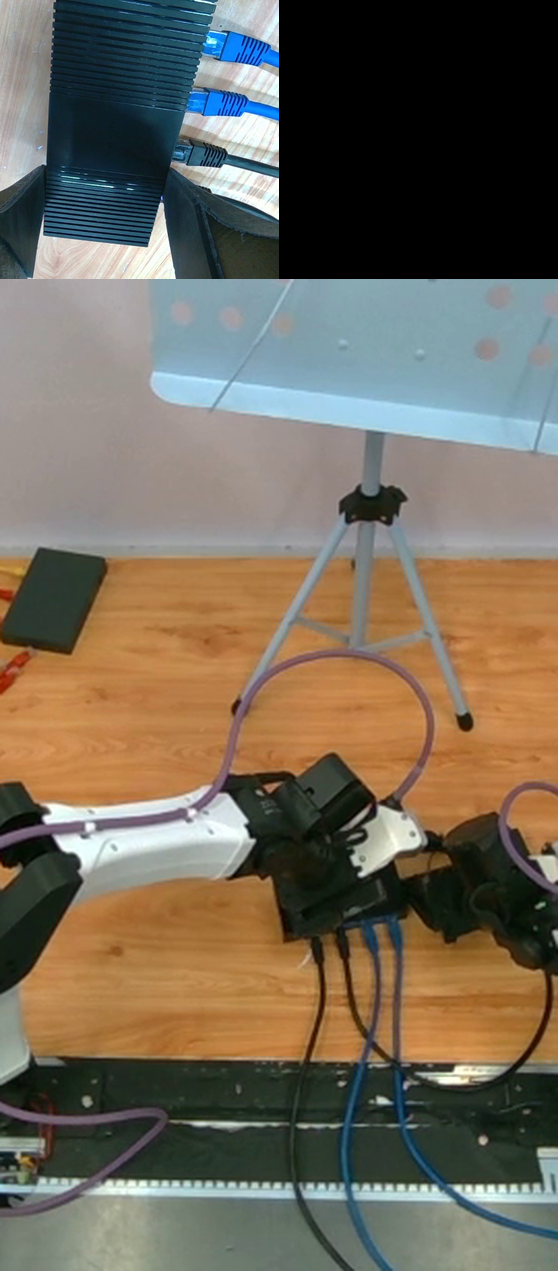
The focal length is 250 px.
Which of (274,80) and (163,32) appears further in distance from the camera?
(274,80)

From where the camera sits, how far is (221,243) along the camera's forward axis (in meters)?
0.074

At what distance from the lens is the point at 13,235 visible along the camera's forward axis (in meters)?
0.082

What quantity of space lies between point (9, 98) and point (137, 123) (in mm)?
77

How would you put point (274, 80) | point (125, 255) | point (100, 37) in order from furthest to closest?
point (125, 255)
point (274, 80)
point (100, 37)

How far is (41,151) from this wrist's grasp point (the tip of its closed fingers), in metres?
0.043

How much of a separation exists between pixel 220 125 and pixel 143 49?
2.90 inches

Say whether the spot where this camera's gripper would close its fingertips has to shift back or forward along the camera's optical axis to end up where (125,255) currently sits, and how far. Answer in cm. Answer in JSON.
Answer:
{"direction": "forward", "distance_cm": 4.9}

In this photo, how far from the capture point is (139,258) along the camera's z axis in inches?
7.84

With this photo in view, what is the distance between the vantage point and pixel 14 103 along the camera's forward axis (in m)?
0.138

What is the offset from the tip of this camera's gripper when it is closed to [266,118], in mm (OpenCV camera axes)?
(95, -31, 11)

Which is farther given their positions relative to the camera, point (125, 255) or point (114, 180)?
point (125, 255)

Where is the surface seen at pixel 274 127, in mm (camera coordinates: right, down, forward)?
(81, -7, 162)

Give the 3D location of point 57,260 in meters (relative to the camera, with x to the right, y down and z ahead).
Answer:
(-0.066, 0.097, 0.192)

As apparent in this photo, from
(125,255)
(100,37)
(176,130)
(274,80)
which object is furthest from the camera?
(125,255)

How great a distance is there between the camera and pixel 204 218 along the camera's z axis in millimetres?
87

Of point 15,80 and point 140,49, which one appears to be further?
point 15,80

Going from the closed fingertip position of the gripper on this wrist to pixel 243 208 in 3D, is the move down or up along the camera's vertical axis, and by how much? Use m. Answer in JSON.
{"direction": "down", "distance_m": 0.029}

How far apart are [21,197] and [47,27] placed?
8.6cm

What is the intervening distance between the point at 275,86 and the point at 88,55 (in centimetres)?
10.8

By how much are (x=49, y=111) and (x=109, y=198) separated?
0.057m

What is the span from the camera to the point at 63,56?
10.4 cm

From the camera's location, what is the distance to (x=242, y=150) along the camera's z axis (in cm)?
16.7

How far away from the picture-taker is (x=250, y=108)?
0.472ft

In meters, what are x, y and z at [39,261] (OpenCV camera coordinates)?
(-0.080, 0.099, 0.192)

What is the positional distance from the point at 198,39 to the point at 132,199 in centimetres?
8.5

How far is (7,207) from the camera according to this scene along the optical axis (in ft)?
0.260
